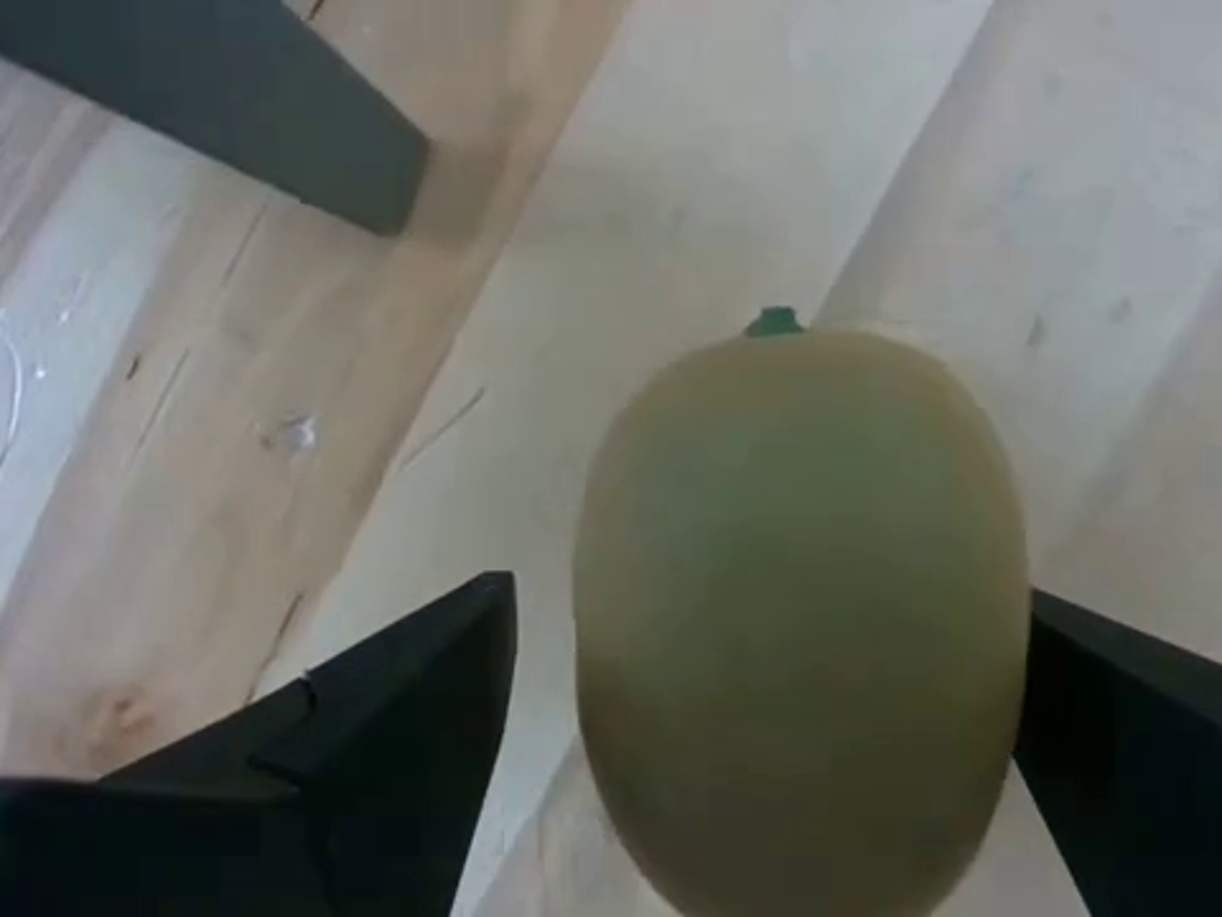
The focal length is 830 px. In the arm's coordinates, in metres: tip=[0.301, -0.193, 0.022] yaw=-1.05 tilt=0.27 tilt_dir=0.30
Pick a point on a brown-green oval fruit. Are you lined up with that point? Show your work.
Brown-green oval fruit: pixel (800, 612)
Going straight down, the gripper lands at: (750, 610)
Offset right in the picture ≈ 0.001 m
Offset up in the picture ≈ 0.006 m
Picture right, in the arm's axes = (cos(yaw), sin(yaw)) = (cos(-1.05), sin(-1.05)) = (0.498, -0.867)
Picture up, in the arm's axes = (-sin(yaw), cos(yaw)) = (0.867, 0.498)
Move = offset right · picture right + offset up · picture up = 0.001 · (0.498, -0.867) + 0.006 · (0.867, 0.498) = (0.006, 0.002) m
New position = tip + move = (0.301, -0.193) + (0.006, 0.002) = (0.307, -0.191) m
Distance to move = √(0.006² + 0.002²) = 0.006 m
Lined up (within 0.02 m)? 0.006 < 0.02, so yes
